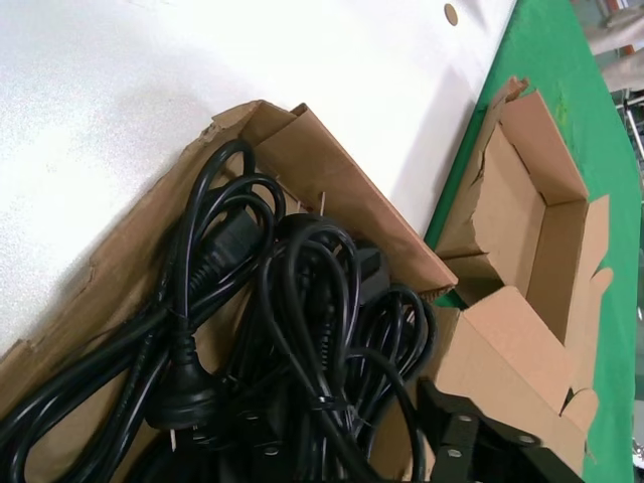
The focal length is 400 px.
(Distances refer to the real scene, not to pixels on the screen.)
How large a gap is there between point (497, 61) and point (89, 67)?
19.23 inches

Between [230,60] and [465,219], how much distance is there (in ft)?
0.720

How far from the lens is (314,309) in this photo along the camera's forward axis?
21.6cm

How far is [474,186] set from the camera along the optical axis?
354mm

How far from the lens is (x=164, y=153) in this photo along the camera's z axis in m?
0.224

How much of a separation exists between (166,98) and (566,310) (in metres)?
0.438

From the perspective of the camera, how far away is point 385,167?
34.7 cm

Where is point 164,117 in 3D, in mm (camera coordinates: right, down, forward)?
(-92, -73, 227)

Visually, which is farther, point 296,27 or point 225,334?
point 296,27

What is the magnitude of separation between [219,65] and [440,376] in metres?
0.255

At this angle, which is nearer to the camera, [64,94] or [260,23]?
[64,94]

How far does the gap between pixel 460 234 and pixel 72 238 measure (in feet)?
0.905

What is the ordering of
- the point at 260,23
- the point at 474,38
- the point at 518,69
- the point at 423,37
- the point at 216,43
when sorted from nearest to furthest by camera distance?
1. the point at 216,43
2. the point at 260,23
3. the point at 423,37
4. the point at 474,38
5. the point at 518,69

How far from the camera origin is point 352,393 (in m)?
0.237

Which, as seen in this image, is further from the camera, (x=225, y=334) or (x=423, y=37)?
(x=423, y=37)

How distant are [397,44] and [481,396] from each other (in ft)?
1.076

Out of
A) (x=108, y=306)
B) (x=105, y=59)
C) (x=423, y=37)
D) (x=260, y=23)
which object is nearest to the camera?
(x=108, y=306)

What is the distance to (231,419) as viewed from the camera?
121 millimetres

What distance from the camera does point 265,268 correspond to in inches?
7.89

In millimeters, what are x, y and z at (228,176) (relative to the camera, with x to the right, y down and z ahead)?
(-58, -41, 242)

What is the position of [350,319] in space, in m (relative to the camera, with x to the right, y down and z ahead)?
(0.014, 0.041, 0.213)

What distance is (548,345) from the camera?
35.8 cm

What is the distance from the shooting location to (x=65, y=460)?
176mm
